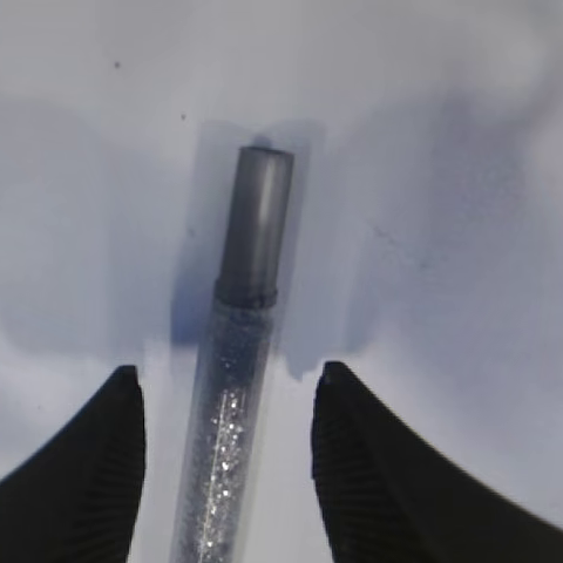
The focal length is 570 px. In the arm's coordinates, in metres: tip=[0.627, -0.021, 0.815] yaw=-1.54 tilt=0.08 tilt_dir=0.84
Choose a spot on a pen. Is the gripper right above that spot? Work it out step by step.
Pen: pixel (235, 388)
Where the gripper would land: (225, 362)
Error right in the image ~ 0.002 m
Error up in the image ~ -0.006 m
Image right, in the arm's axes = (cos(yaw), sin(yaw)) = (cos(-1.54), sin(-1.54)) = (0.031, -1.000)
Image up, in the arm's axes = (-sin(yaw), cos(yaw)) = (1.000, 0.031)
Move = error right * image right + error up * image up = 0.002 * (0.031, -1.000) + (-0.006) * (1.000, 0.031) = (-0.006, -0.002) m
New position = tip + move = (0.627, -0.021) + (-0.006, -0.002) = (0.621, -0.023) m
Length of the move = sqrt((-0.006)**2 + (-0.002)**2) = 0.006 m
Lined up (within 0.02 m)? 0.006 < 0.02, so yes
